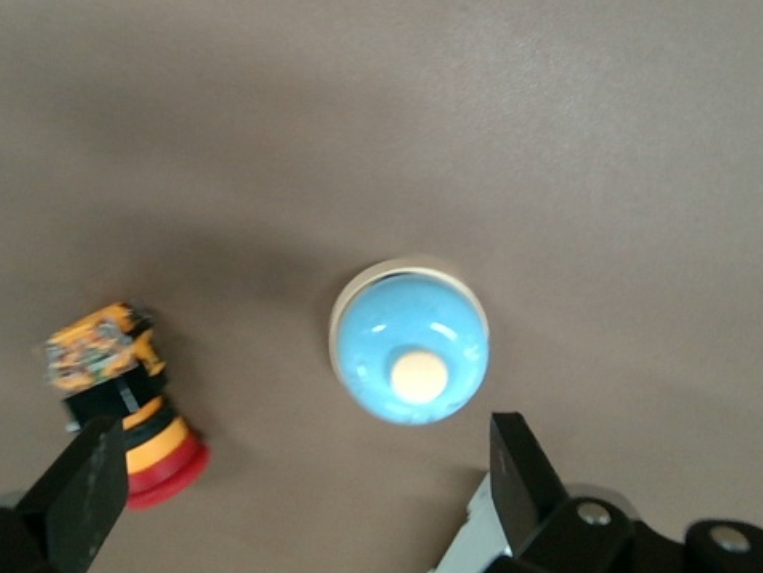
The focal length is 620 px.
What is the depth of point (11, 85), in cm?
24.4
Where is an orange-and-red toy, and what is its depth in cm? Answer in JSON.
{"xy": [106, 366], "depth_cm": 23.4}
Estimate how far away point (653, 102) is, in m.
0.243
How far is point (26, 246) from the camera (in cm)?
25.5
